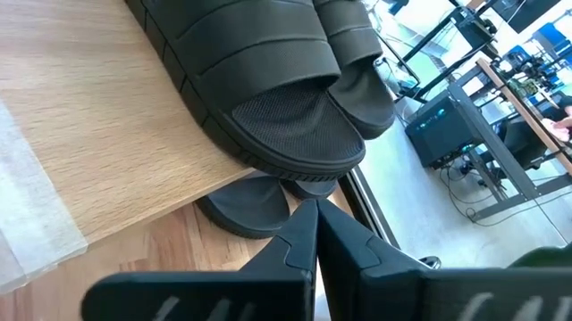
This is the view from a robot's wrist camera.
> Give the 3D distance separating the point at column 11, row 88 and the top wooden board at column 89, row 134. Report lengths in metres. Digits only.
0.034
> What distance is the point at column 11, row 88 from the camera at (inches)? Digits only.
4.8
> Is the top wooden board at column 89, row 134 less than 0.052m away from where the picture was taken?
nope
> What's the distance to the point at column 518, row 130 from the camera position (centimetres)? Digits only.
253.3
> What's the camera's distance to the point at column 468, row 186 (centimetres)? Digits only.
312.2
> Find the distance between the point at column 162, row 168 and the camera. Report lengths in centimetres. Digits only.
14.0
